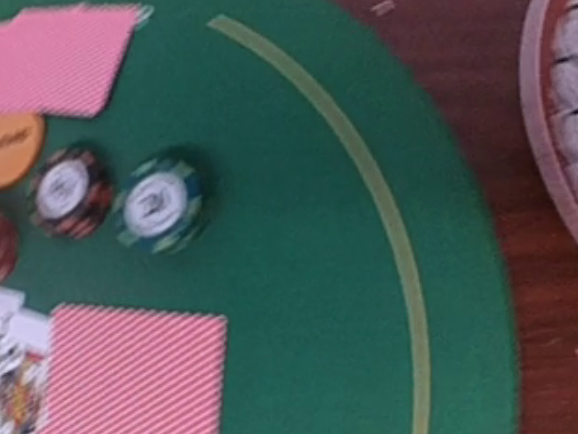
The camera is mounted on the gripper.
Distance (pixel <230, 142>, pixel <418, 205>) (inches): 3
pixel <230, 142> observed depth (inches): 11
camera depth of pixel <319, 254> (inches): 10
